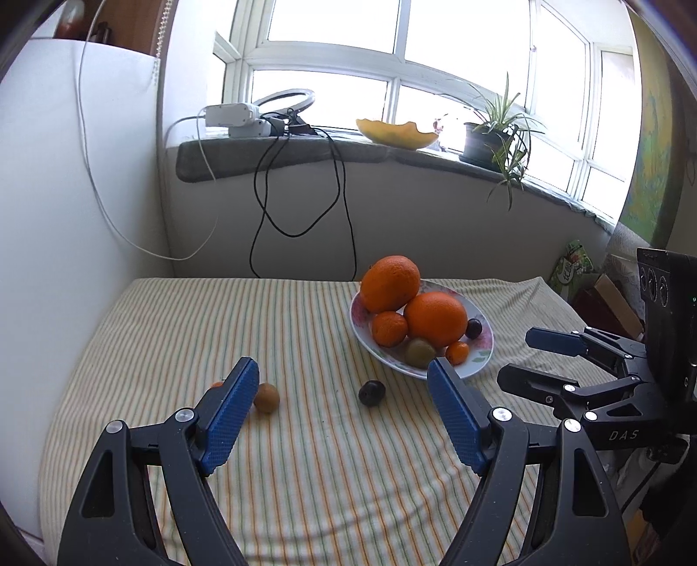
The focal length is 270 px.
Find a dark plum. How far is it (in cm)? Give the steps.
Location: (371, 393)
Endpoints: (362, 405), (381, 382)
Span in pixels = √((381 - 362)² + (405 - 382)²) = 30 px
True span ≈ 2.7 cm
Depth = focal length × true span / span in pixels = 270 × 2.7 / 30 = 24.3 cm
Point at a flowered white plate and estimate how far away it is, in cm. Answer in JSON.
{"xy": [484, 338], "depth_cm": 28.9}
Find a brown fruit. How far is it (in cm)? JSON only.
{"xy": [266, 397], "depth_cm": 21.3}
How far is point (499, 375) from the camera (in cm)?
13.9
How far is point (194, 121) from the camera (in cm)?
44.9
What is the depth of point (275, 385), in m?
0.244
